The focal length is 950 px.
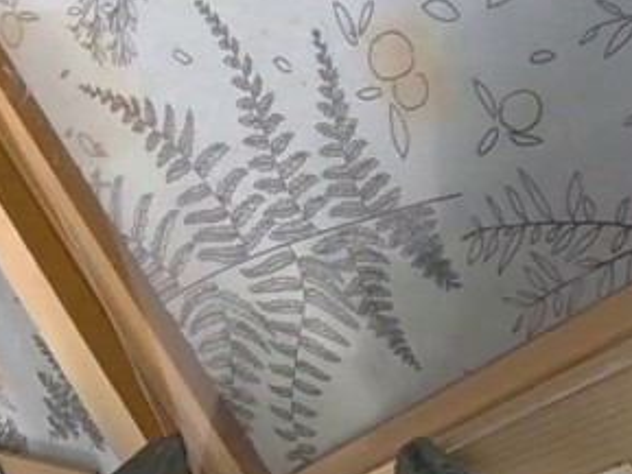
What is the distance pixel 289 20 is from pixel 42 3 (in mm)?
71

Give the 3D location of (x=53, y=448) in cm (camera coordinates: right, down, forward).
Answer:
(-7.7, 6.2, 27.1)

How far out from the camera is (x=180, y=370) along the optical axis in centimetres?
21.2

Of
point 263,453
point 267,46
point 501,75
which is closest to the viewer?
point 501,75

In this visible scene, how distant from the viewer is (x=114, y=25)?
0.198m

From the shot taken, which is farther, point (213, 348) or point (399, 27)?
point (213, 348)

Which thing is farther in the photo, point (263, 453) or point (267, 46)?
point (263, 453)

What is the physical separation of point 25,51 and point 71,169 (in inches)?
1.12

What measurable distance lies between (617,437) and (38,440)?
0.629 ft

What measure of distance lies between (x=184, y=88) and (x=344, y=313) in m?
0.054

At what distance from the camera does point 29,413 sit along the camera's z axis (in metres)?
0.274

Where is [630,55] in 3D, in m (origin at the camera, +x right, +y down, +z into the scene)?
(0.042, -0.024, 0.131)

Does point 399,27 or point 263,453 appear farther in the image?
point 263,453

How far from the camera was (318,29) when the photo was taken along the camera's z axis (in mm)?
164

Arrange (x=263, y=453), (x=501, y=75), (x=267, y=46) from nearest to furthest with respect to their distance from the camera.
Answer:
(x=501, y=75) < (x=267, y=46) < (x=263, y=453)

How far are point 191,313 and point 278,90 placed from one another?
6.0 centimetres

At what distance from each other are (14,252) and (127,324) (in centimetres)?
3.0

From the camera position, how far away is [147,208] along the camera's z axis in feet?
0.684

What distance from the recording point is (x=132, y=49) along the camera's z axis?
0.644ft

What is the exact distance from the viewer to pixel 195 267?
204mm

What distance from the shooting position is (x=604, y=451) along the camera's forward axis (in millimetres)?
135

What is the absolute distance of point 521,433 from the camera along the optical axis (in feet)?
0.465

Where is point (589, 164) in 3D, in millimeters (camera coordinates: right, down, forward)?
(39, -10, 139)
